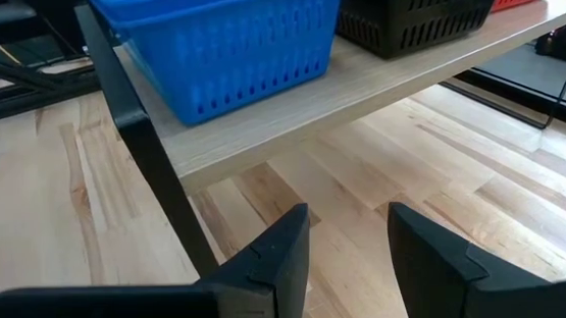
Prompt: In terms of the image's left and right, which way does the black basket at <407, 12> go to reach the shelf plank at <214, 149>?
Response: left

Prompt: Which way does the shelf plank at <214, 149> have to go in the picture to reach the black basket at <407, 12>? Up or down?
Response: up

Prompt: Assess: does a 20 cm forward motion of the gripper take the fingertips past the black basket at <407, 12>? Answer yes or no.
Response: Yes

